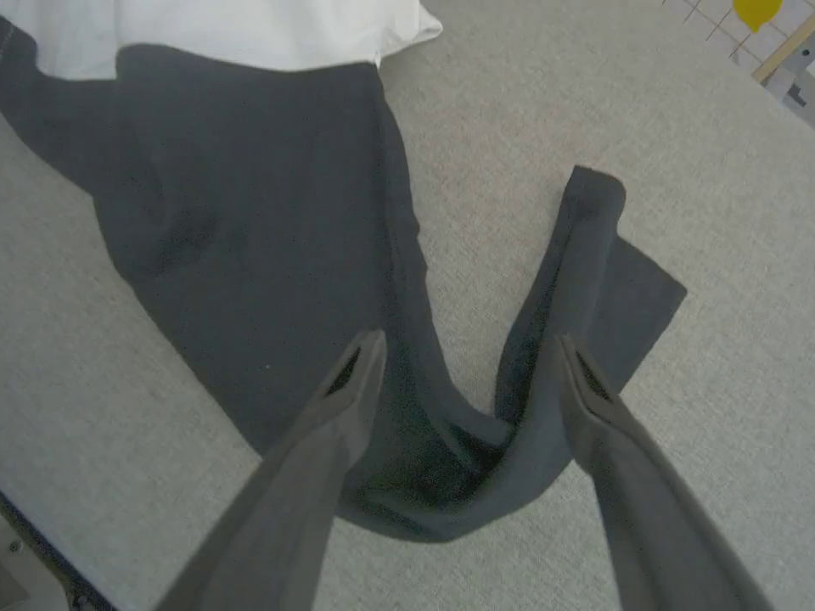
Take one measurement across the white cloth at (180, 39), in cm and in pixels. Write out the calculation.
Actual size ~ 20.2 cm
Opposite edges: (35, 39), (429, 39)
Apparent size = 429 - 35 = 394 px
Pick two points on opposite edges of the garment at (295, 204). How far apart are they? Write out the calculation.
Actual size ~ 16.0 cm
Opposite edges: (208, 388), (364, 62)
Apparent size = sqrt((364 - 208)**2 + (388 - 62)**2) = 361 px
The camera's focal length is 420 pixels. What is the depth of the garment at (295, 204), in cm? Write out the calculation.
Depth = focal length * actual size / apparent size = 420 * 16.0 / 361 = 18.6 cm
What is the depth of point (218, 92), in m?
0.183
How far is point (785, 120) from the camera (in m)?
0.299
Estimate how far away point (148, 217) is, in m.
0.182
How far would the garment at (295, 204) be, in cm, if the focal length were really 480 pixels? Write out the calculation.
Depth = focal length * actual size / apparent size = 480 * 16.0 / 361 = 21.3 cm
